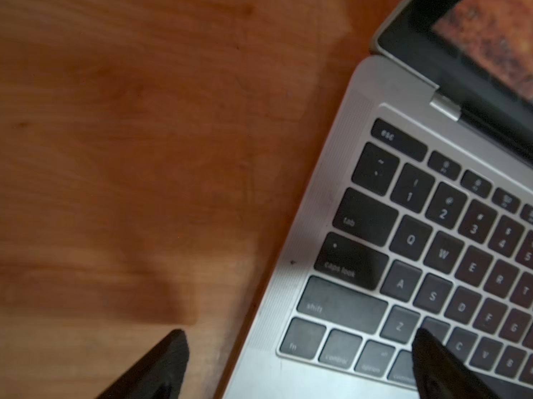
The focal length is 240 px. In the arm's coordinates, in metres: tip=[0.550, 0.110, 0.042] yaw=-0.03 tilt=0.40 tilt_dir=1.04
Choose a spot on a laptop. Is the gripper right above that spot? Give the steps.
Laptop: pixel (463, 227)
Where the gripper would land: (293, 328)
Offset right in the picture ~ 0.080 m
Offset up in the picture ~ 0.037 m
Picture right, in the arm's axes = (cos(yaw), sin(yaw)) = (cos(-0.03), sin(-0.03)) = (1.000, -0.030)
Picture up, in the arm's axes = (-sin(yaw), cos(yaw)) = (0.030, 1.000)
Move = offset right * picture right + offset up * picture up = 0.080 * (1.000, -0.030) + 0.037 * (0.030, 1.000) = (0.081, 0.035) m
New position = tip + move = (0.550, 0.110) + (0.081, 0.035) = (0.631, 0.145) m
Distance to move = sqrt(0.081**2 + 0.035**2) = 0.088 m
Lined up (within 0.02 m)? 0.088 >= 0.02, so no
